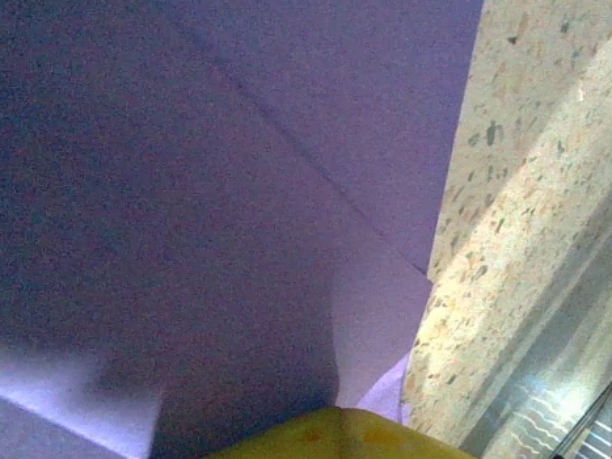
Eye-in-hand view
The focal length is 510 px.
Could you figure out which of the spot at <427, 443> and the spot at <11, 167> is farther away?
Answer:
the spot at <427, 443>
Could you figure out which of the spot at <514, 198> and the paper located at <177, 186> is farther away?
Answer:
the spot at <514, 198>
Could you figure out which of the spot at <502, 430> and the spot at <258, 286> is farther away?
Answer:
the spot at <502, 430>
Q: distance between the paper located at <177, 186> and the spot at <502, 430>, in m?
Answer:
0.221 m
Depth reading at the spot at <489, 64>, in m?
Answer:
0.081 m
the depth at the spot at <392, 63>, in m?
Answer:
0.064 m
